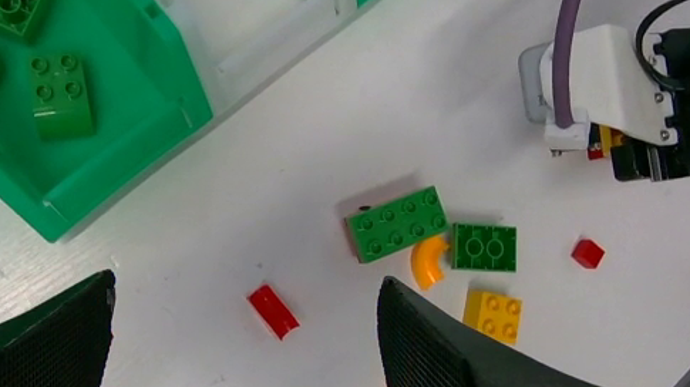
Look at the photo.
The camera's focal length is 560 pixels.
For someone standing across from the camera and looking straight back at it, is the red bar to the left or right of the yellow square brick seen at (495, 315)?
right
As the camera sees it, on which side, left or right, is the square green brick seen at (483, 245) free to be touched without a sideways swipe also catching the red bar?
right
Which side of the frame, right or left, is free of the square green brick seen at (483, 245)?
left
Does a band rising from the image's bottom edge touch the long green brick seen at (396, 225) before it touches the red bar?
no
